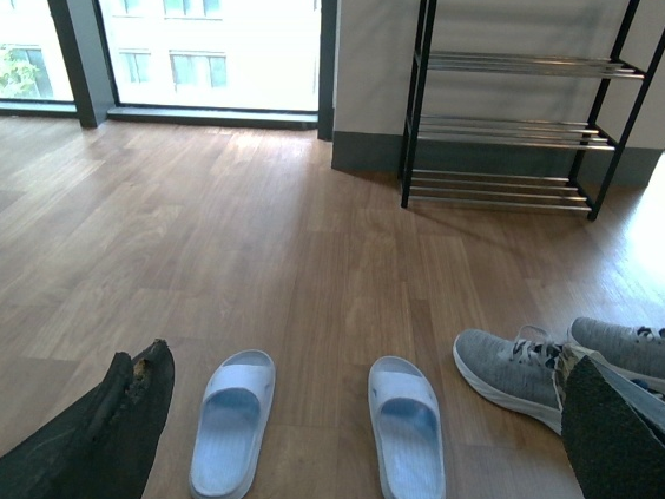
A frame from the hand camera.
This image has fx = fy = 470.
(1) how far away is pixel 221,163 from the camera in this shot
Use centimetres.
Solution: The depth is 147.4 cm.
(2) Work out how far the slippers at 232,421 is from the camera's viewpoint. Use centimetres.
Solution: Approximately 63.7 cm.
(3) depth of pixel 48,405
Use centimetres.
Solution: 65.8 cm, roughly.
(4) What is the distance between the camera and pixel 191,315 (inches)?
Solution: About 33.0 in from the camera.
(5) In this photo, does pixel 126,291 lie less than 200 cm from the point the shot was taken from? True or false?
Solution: true
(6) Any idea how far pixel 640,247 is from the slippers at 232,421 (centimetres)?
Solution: The distance is about 97.1 cm.
